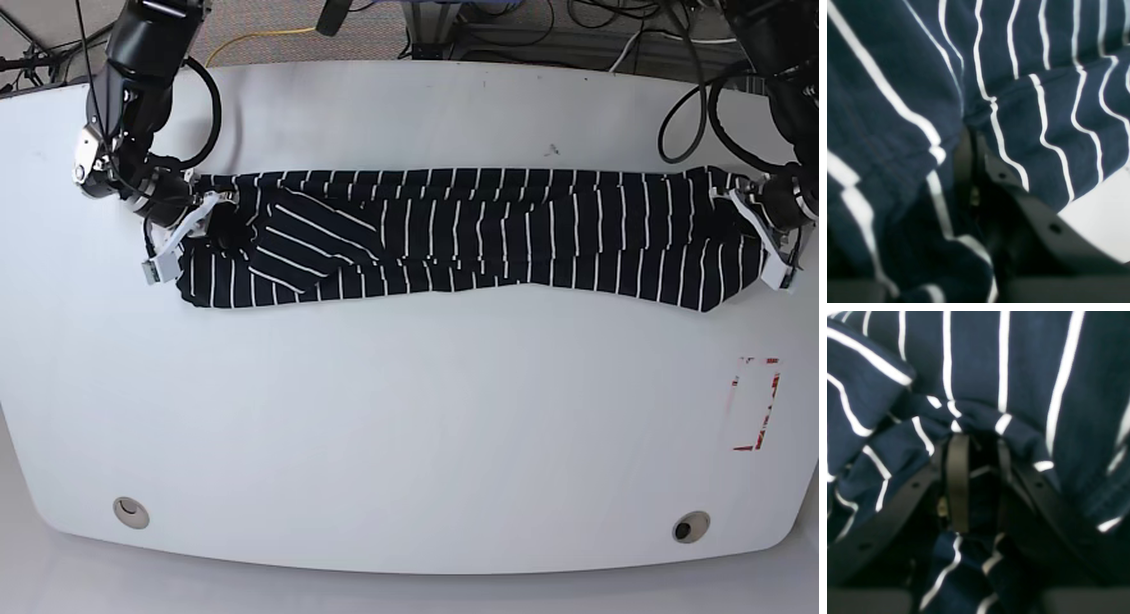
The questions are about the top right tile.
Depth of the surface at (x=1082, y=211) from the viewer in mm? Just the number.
222
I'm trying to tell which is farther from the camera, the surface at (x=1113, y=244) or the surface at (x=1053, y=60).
surface at (x=1113, y=244)
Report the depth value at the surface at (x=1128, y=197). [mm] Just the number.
240
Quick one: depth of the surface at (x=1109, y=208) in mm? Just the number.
232
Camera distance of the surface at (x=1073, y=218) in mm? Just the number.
219
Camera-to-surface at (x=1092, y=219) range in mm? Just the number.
227
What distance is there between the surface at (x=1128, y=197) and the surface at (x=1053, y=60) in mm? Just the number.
160
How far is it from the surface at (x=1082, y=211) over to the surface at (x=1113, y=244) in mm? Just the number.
54
